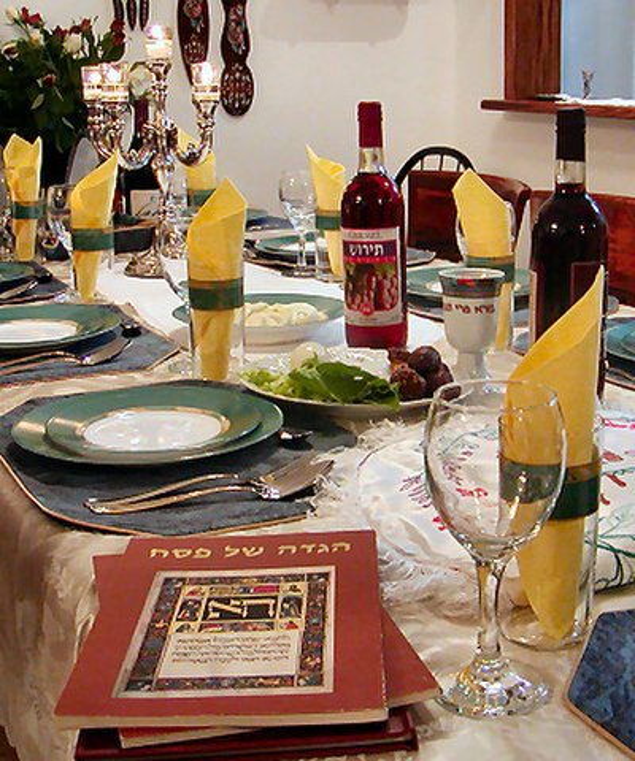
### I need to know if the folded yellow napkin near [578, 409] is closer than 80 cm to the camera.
No.

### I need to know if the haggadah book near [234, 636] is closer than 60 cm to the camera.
No.

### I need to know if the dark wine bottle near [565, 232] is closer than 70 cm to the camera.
No.

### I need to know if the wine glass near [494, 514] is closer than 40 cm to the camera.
No.

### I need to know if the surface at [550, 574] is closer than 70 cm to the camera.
No.

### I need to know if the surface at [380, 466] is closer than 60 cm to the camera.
No.

